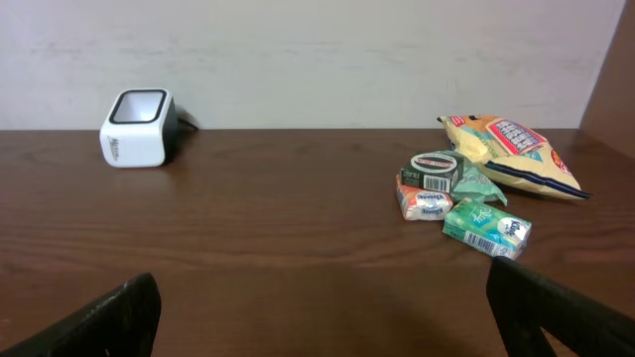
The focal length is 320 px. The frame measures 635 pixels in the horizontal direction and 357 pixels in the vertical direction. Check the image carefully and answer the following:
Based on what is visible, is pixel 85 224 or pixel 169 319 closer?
pixel 169 319

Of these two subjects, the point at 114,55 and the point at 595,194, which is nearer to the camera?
the point at 595,194

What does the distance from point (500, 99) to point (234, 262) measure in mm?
574

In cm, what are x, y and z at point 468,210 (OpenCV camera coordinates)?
(16.9, 3.7, 35.1)

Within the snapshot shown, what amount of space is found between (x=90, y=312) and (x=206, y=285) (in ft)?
0.822

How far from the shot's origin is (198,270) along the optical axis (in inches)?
12.46

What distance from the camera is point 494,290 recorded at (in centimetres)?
9.0

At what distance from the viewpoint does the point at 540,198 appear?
1.403ft

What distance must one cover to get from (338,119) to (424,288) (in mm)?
386

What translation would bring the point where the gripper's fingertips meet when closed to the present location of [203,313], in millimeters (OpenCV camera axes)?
(-95, 83, 180)

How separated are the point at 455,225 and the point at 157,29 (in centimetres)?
53.9

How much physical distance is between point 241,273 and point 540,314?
0.279m

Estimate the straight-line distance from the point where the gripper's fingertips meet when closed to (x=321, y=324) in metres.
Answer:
0.195

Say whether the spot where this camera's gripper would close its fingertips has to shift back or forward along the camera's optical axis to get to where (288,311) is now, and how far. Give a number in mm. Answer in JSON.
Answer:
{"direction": "forward", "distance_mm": 183}

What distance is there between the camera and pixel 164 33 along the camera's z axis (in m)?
0.530

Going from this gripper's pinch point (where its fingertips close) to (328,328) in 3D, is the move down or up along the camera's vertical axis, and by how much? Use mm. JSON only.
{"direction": "down", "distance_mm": 90}

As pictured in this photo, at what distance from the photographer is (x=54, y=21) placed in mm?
517

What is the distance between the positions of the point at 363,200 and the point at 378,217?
0.125 feet

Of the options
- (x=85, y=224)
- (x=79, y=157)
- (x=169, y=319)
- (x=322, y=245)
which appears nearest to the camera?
(x=169, y=319)

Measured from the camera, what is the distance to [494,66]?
58.1 centimetres

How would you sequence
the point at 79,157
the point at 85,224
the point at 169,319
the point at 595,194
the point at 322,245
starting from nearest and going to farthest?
the point at 169,319 < the point at 322,245 < the point at 85,224 < the point at 595,194 < the point at 79,157

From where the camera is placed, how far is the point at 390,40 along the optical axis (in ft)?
1.802

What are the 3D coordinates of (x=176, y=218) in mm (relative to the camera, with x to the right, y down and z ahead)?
(-166, 50, 384)

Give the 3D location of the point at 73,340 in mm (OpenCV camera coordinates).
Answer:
(-46, 32, 61)

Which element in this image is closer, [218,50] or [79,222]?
[79,222]

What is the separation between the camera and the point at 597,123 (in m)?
0.602

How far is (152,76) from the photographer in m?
0.565
